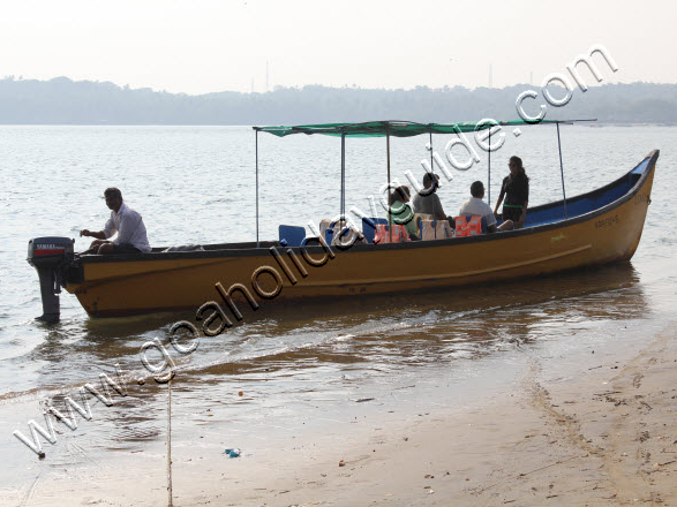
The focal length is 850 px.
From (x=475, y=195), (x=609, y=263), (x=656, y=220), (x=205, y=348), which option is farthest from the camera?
(x=656, y=220)

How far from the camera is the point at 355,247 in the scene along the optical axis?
436 inches

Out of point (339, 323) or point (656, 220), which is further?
point (656, 220)

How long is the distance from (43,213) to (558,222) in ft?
70.0

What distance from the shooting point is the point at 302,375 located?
26.3ft

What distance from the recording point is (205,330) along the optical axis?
34.0ft

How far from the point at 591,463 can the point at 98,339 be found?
670cm

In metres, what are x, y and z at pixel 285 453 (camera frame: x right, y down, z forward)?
(-0.36, 1.36, 5.79)

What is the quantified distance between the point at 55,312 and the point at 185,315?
61.1 inches

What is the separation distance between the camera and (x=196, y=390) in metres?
7.65

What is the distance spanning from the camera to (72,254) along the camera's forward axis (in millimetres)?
9696

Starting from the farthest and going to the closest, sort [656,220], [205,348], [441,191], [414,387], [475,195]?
[441,191]
[656,220]
[475,195]
[205,348]
[414,387]

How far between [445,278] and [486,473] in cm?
706

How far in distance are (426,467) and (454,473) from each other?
219 mm

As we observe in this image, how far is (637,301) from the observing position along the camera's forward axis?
1129 cm

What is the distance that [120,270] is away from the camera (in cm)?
999

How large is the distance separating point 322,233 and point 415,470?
6.59 meters

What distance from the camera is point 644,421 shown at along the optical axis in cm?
560

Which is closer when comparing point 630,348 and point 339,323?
point 630,348

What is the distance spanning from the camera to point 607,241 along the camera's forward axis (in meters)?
13.8

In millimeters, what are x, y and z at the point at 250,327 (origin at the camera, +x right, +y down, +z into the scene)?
(-1080, 916, 10477)

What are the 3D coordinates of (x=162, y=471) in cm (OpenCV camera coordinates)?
(-116, 143, 558)

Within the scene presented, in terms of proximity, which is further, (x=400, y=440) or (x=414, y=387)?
(x=414, y=387)
